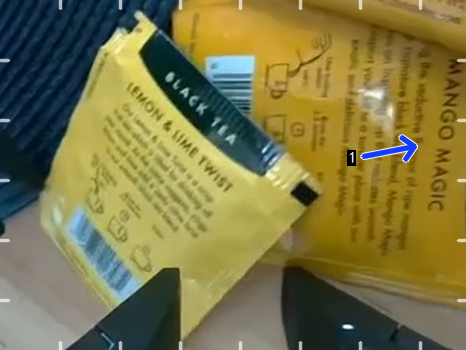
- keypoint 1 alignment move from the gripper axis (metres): 0.028 to the right, then 0.038 up
